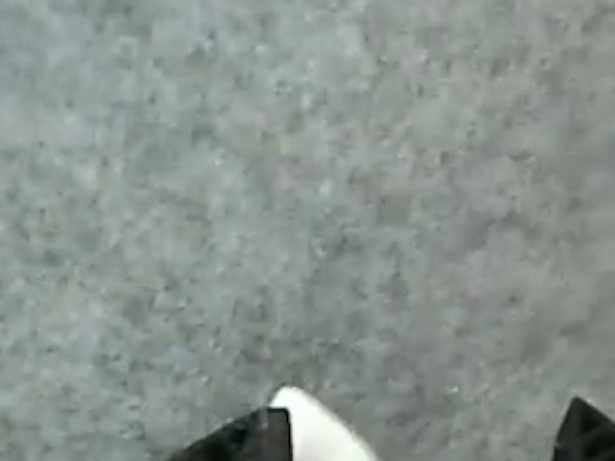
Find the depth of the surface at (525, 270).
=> About 6 inches from the camera.
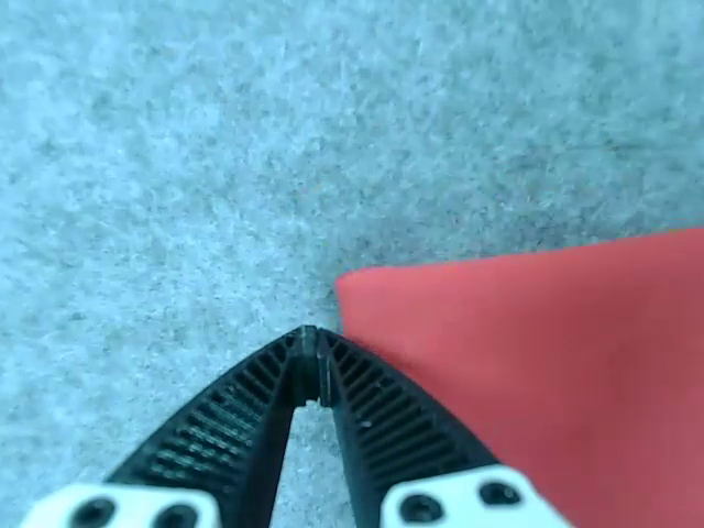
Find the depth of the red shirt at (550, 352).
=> About 5 inches from the camera.
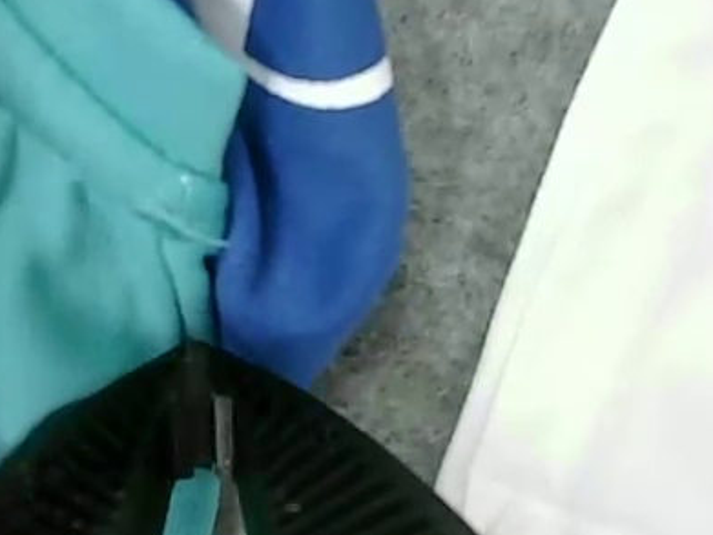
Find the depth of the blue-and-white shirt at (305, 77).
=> About 4 inches from the camera.
